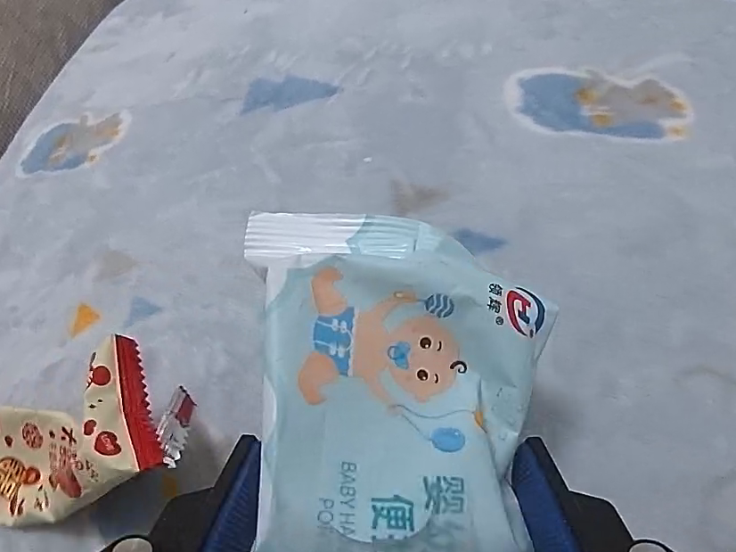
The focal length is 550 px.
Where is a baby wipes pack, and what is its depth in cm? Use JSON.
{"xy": [400, 427], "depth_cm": 10.4}
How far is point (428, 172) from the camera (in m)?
0.214
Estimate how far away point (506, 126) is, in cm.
22.3
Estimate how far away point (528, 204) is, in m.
0.198
